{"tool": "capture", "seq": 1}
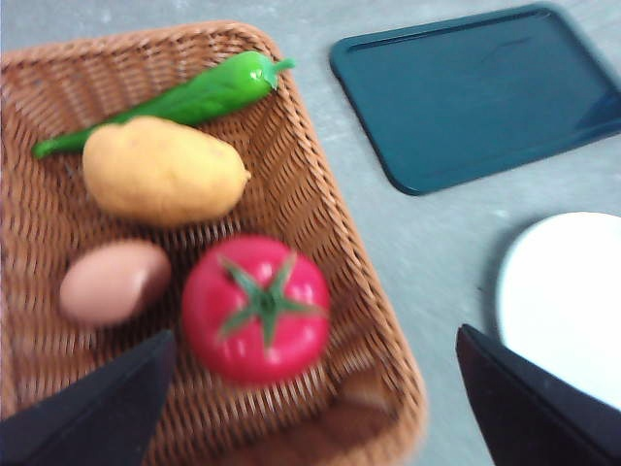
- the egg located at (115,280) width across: 42 millimetres.
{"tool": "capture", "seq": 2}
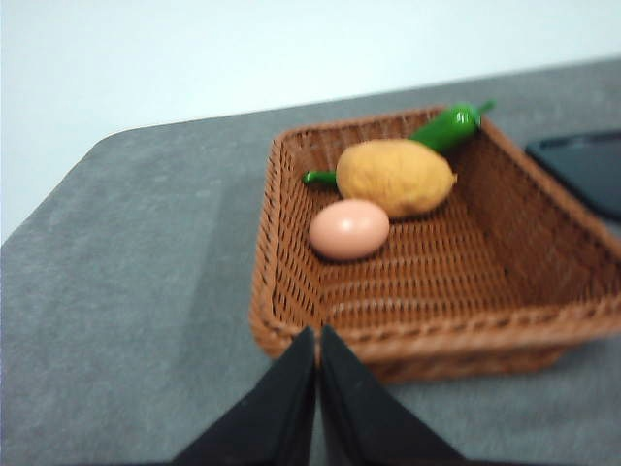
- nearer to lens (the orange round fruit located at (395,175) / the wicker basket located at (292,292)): The wicker basket.
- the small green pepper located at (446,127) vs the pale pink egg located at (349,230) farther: The small green pepper.
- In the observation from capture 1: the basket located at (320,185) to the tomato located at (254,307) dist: 91 millimetres.
